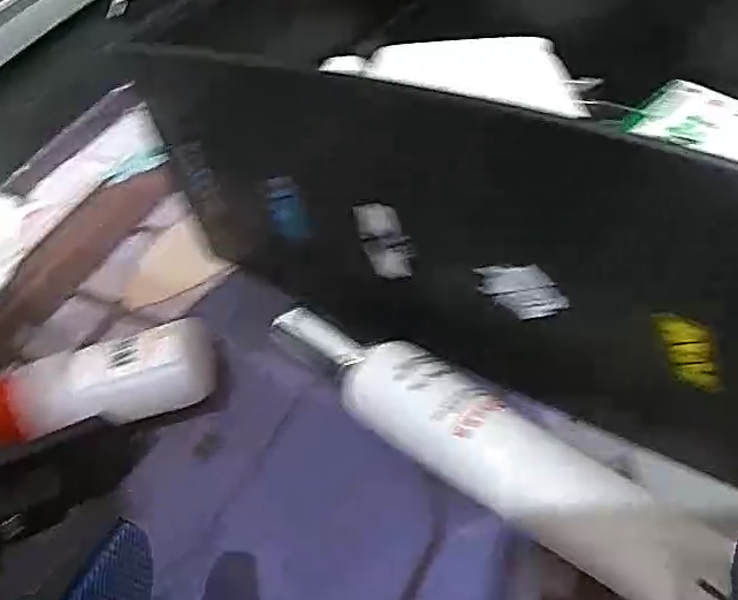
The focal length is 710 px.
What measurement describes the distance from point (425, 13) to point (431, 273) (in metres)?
0.13

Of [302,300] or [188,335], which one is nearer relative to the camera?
[188,335]

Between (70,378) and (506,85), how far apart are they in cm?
14.0

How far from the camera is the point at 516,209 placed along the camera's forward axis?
0.11 meters

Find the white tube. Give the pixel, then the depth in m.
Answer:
(504, 461), 0.124 m

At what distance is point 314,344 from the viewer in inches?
6.67

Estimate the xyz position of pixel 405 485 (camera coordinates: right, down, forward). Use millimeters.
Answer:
(7, 38, 141)

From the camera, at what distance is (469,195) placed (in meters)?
0.12

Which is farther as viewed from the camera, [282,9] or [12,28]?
[12,28]

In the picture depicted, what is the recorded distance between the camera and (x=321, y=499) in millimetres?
144

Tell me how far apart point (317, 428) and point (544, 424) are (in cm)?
5.0

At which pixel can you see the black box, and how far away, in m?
[585, 242], 0.109 m

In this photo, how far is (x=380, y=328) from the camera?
169 millimetres

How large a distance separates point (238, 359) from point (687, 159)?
0.405 feet

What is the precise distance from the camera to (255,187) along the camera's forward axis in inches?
6.28

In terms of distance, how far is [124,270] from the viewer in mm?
218

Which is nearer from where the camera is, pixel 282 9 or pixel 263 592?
pixel 263 592

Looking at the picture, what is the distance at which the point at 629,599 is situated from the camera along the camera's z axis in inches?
4.25

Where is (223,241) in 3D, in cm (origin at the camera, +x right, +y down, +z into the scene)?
(-4.0, -1.6, 19.1)
